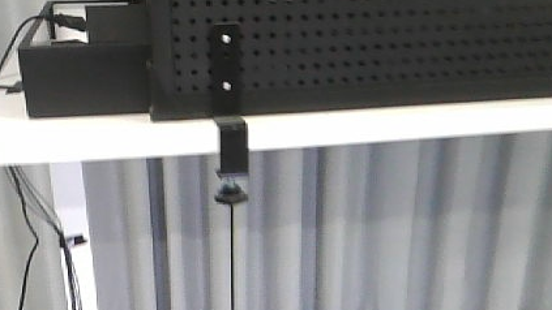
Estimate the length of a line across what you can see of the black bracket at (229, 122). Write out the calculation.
Actual size ≈ 18.0 cm
Edges: (225, 22), (233, 203)
Size in the image = sqrt((233 - 225)^2 + (203 - 22)^2) = 181 px
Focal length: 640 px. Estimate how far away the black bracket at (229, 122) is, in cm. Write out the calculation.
Depth = focal length * actual size / size in the image = 640 * 18.0 / 181 = 63.6 cm
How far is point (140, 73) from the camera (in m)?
0.66
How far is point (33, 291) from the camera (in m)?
1.51
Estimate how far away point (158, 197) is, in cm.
141.5
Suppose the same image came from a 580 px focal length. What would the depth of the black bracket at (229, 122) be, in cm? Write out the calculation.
Depth = focal length * actual size / size in the image = 580 * 18.0 / 181 = 57.7 cm
